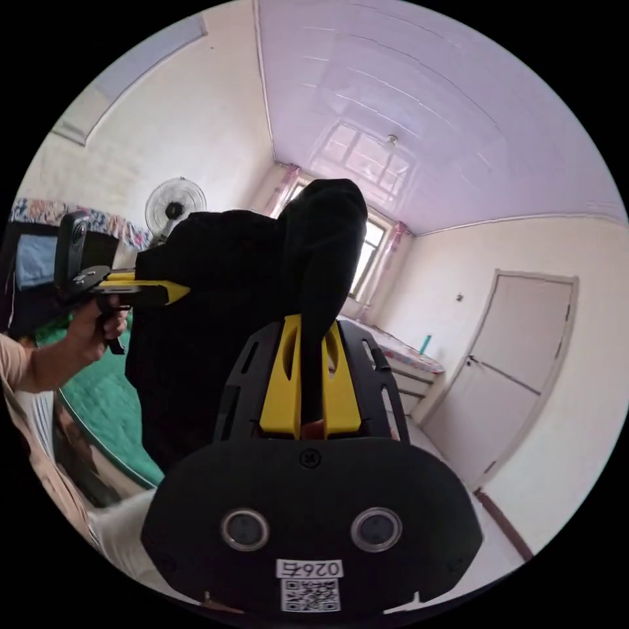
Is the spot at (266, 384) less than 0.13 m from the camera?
Yes.
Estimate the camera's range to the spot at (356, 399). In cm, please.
Close to 7 cm.
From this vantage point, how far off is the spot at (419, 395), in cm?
Estimated at 222 cm.
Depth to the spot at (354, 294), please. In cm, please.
404 cm from the camera.
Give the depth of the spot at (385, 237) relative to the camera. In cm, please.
That's 377 cm.
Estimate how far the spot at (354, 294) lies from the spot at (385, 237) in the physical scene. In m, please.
Somewhere around 1.51 m.
